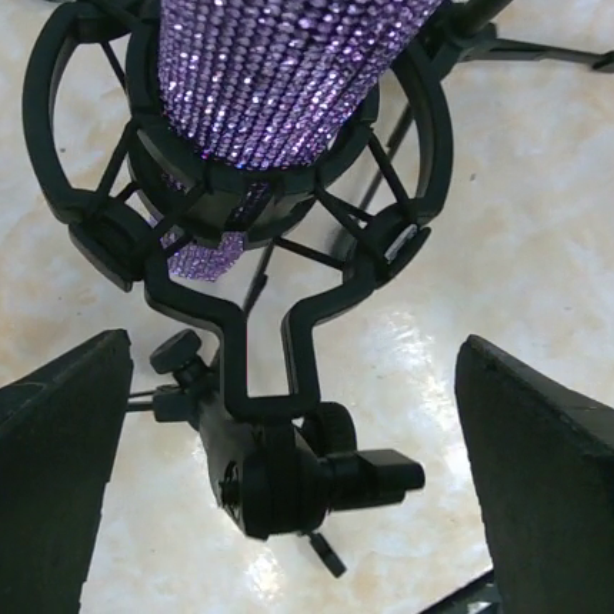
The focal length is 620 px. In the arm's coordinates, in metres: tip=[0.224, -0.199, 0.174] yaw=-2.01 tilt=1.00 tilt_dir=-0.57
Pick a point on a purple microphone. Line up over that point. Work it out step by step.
Purple microphone: at (296, 6)
Spot straight below the gripper: (287, 351)
Gap right in the image ≈ -0.014 m
Gap up in the image ≈ 0.044 m
Image right, in the arm's axes = (cos(yaw), sin(yaw)) = (cos(-2.01), sin(-2.01)) = (-0.425, -0.905)
Image up, in the arm's axes = (-sin(yaw), cos(yaw)) = (0.905, -0.425)
Move = gap right · image right + gap up · image up = -0.014 · (-0.425, -0.905) + 0.044 · (0.905, -0.425) = (0.046, -0.006) m
Goal = tip + move = (0.224, -0.199) + (0.046, -0.006) = (0.270, -0.205) m
Distance to move = √(0.046² + (-0.006)²) = 0.046 m
Already lined up (within 0.02 m)? 0.046 ≥ 0.02, so no
